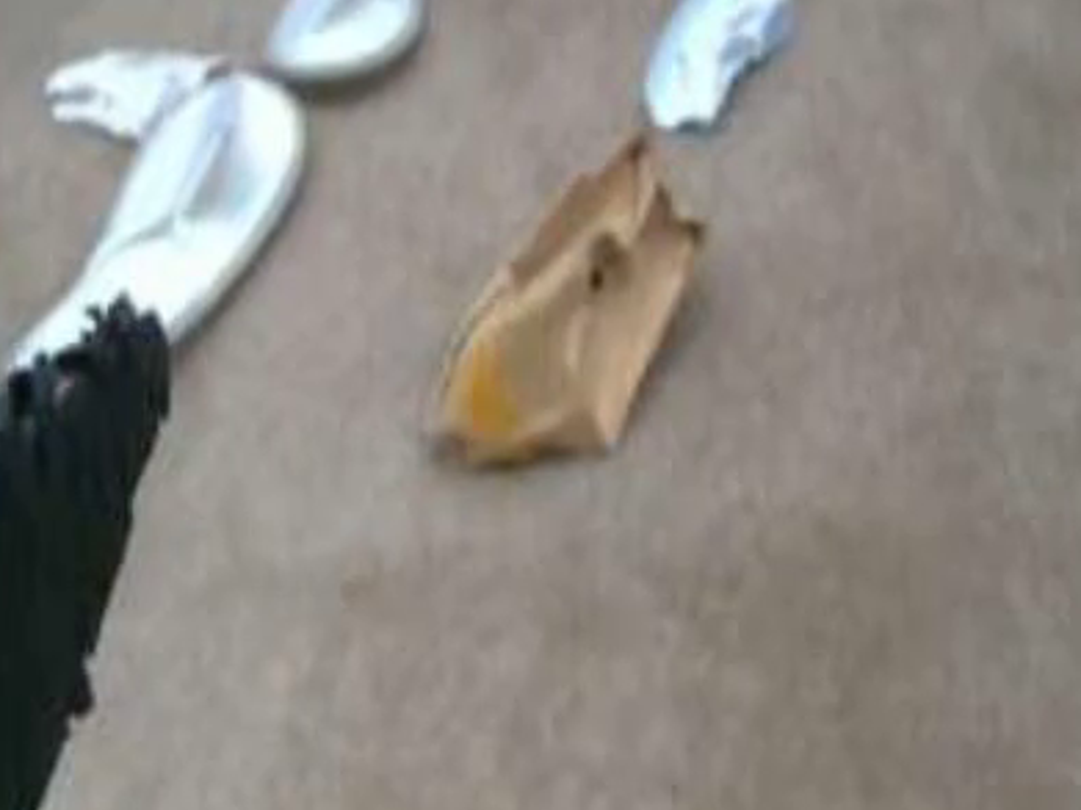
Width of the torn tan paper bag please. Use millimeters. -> About 90 mm.
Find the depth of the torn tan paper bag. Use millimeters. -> It's about 682 mm away.
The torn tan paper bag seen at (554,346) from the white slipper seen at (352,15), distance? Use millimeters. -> Just about 365 mm.
